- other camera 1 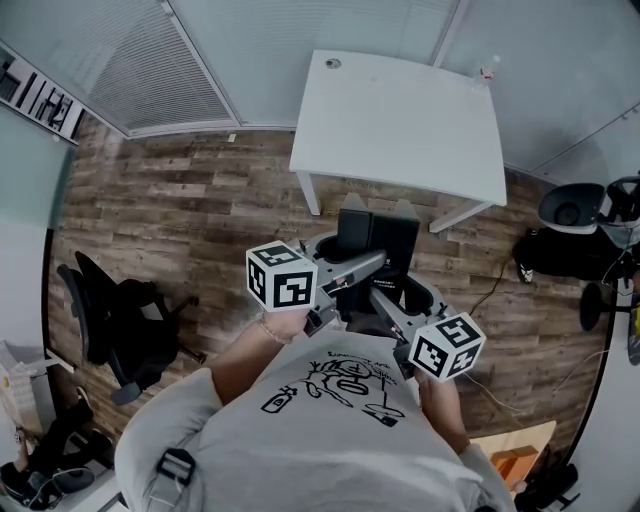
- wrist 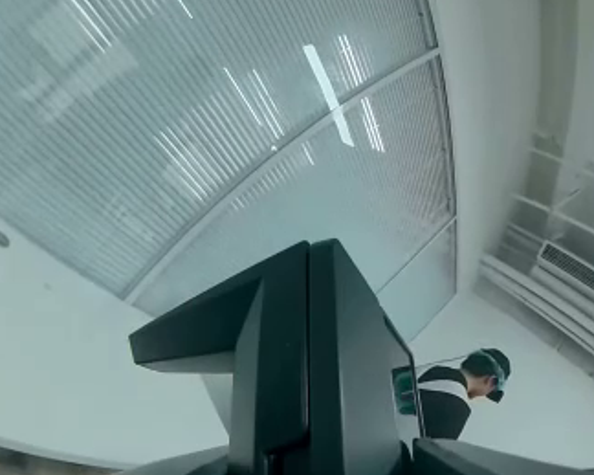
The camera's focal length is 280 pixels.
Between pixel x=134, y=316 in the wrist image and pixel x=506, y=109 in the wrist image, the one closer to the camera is pixel x=134, y=316 in the wrist image.
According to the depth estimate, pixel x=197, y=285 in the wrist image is 1.066 metres from the camera.
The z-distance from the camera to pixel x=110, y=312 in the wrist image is 0.761 metres.
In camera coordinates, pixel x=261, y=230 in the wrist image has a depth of 1.131 metres.
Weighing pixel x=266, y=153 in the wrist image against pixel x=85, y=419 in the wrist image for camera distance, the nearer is pixel x=85, y=419 in the wrist image.
